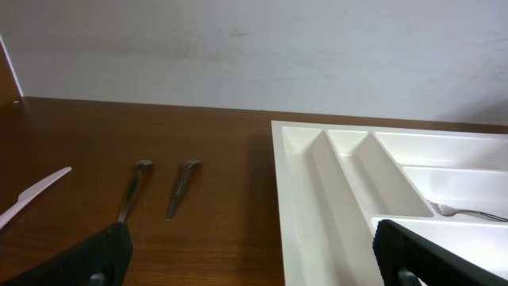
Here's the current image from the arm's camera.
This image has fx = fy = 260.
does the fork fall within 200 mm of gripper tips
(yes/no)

no

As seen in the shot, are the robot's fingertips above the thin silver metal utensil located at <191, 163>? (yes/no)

no

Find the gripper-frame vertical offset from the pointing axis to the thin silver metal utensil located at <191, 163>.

down: 141 mm

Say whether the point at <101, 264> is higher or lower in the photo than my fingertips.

lower

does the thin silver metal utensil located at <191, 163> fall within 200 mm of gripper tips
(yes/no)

no

